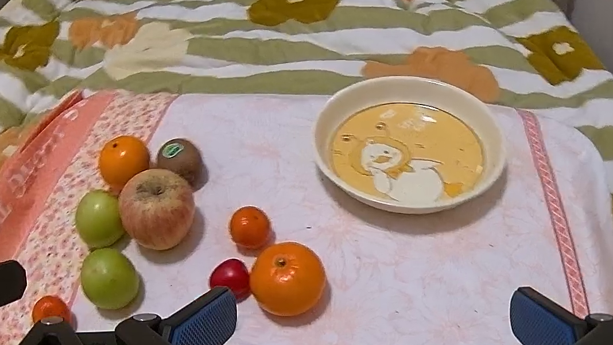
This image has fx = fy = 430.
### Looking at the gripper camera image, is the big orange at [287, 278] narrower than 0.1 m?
Yes

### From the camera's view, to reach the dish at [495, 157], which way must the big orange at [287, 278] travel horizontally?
right

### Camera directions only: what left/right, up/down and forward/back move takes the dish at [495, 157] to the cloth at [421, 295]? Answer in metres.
0.085 left, 0.119 down and 0.078 back

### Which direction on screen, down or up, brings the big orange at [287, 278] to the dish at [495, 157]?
up

